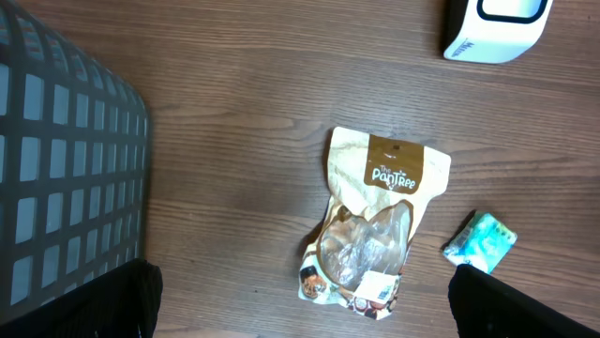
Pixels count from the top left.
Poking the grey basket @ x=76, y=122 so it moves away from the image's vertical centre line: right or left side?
right
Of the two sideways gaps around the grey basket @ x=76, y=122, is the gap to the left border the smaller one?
yes
